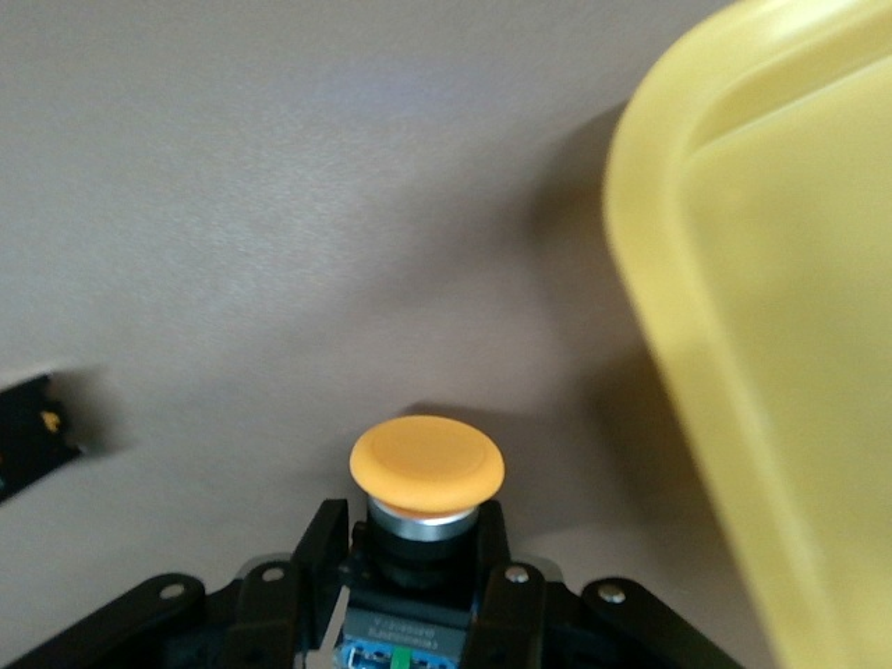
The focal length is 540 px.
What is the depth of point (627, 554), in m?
0.167
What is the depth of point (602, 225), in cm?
14.5
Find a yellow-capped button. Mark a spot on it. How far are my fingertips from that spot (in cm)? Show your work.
Where the fingertips would meet: pixel (414, 533), depth ≈ 16.4 cm
Yellow-capped button: pixel (438, 466), depth ≈ 13.1 cm
Forward = object depth - fingertip depth = 13.1 - 16.4 = -3.3 cm
Right of the fingertips ≈ 0.8 cm
Down from the fingertips ≈ -2.8 cm
Total distance = sqrt(forward^2 + right^2 + down^2) = sqrt((-3.3)^2 + 0.8^2 + (-2.8)^2) = 4.4 cm
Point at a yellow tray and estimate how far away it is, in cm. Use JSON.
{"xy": [747, 201], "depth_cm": 14.0}
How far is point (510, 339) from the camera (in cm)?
15.5
